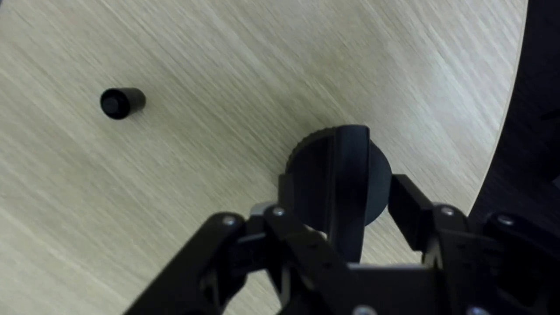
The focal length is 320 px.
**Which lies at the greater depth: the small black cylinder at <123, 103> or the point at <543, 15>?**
point at <543, 15>

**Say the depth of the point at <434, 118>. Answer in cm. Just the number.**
20.6

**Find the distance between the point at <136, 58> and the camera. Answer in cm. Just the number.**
20.0

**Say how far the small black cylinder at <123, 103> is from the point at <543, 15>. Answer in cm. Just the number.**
112.8

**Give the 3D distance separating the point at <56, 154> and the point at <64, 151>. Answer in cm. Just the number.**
0.7

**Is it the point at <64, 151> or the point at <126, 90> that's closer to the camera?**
point at <126, 90>

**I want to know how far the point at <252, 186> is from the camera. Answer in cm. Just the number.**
22.3

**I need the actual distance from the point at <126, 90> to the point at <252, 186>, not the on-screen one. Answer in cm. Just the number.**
9.8

